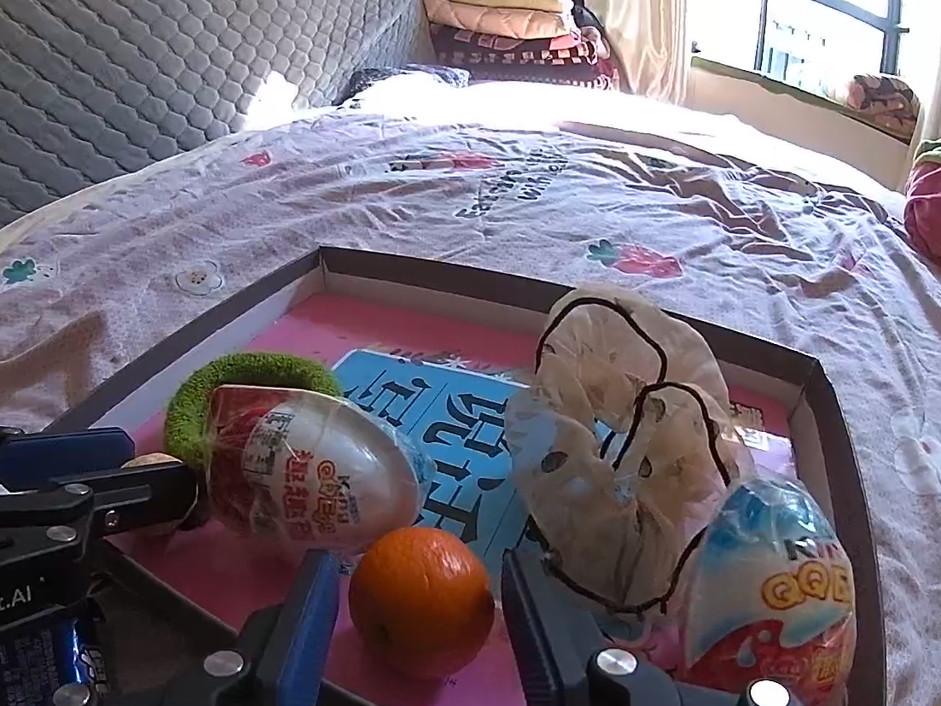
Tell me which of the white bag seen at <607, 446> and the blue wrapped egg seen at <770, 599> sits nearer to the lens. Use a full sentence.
Of the white bag seen at <607, 446> and the blue wrapped egg seen at <770, 599>, the one in front from the camera's view is the blue wrapped egg.
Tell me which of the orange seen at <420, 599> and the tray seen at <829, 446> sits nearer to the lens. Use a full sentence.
Of the orange seen at <420, 599> and the tray seen at <829, 446>, the one in front from the camera's view is the orange.
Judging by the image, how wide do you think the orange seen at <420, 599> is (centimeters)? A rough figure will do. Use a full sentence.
The real-world width of the orange seen at <420, 599> is close to 3 centimeters.
